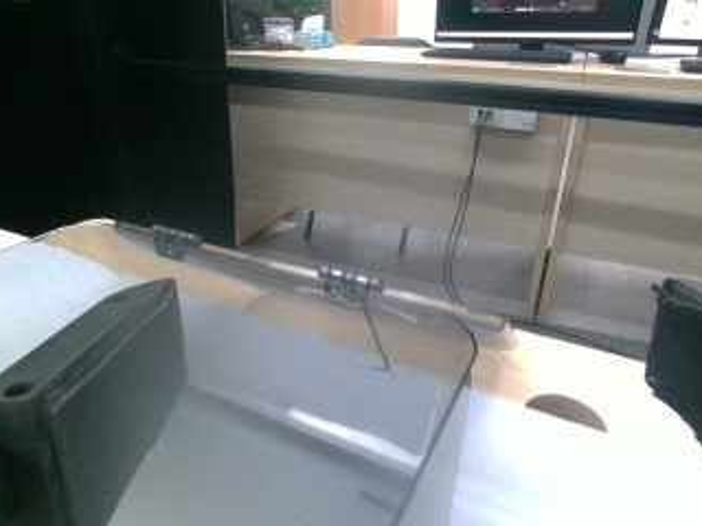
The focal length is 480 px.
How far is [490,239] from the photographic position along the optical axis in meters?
1.414

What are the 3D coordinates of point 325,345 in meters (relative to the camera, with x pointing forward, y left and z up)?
(0.239, 0.012, -0.041)

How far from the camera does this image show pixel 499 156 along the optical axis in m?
1.283

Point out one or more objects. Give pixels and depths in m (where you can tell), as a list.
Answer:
- box [270, 373]: 0.269 m
- desk [523, 75]

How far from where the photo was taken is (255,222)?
211.5 centimetres

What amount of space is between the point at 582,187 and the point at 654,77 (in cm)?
31.0

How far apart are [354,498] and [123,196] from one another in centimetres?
145.7

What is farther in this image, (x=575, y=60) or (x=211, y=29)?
(x=575, y=60)

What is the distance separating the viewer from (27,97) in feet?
4.011

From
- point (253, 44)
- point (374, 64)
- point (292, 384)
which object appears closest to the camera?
point (292, 384)

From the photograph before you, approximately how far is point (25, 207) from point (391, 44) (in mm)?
1337

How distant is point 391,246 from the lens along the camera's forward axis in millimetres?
1940

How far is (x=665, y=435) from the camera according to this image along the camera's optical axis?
276 mm

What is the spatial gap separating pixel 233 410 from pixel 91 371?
0.733 ft

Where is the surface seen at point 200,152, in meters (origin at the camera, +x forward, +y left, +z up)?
(1.338, 0.416, 0.308)

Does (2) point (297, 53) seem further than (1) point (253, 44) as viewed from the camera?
No

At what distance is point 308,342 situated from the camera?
244mm

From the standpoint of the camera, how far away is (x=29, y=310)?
0.370 meters
